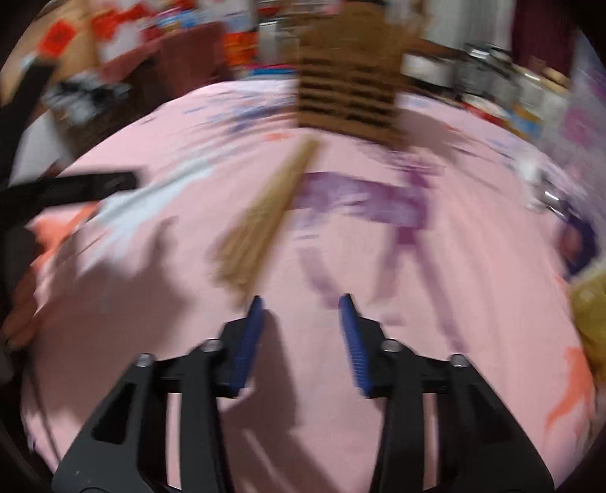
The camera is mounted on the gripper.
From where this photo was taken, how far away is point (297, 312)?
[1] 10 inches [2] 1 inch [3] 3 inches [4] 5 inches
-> 4
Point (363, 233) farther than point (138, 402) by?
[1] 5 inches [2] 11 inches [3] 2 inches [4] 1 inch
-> 1
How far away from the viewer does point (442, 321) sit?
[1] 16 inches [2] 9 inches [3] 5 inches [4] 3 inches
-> 3
